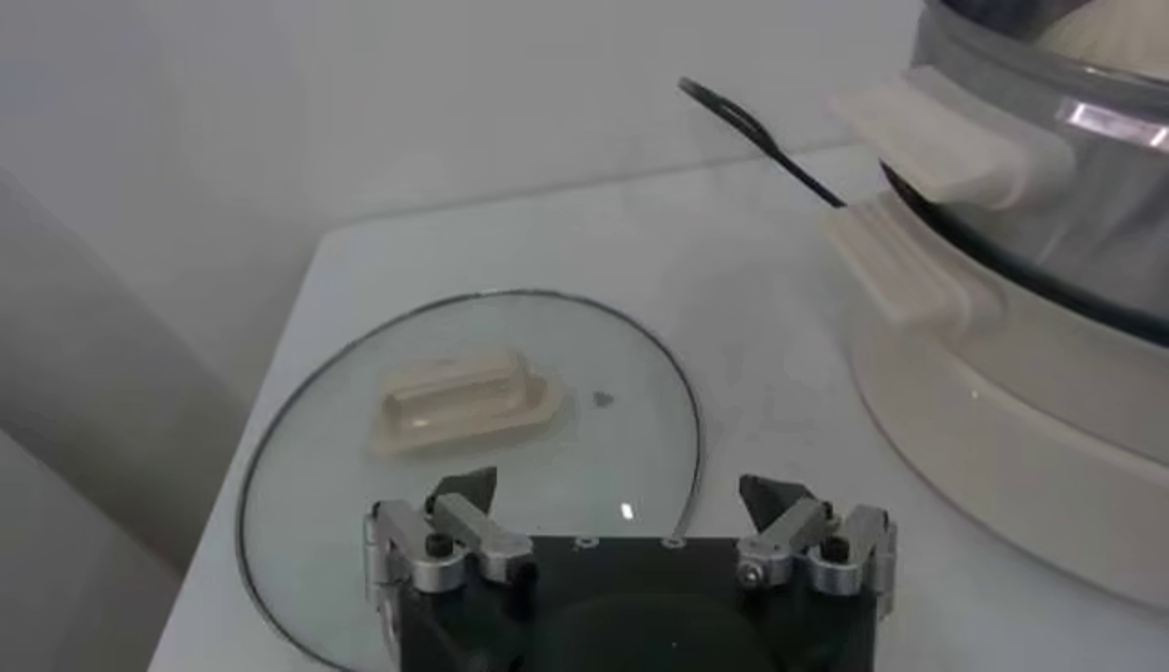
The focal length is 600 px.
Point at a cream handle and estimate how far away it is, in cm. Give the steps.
Position in the image: (453, 402)
Endpoints: (375, 418), (549, 377)
Size in the image = √((549 − 375)² + (418 − 377)²) = 179 px
Actual size ≈ 10.1 cm
Distance = focal length × actual size ÷ size in the image = 600 × 10.1 ÷ 179 = 33.9 cm
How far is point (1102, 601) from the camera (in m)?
0.267
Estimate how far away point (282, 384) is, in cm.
42.9
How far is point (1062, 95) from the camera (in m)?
0.189
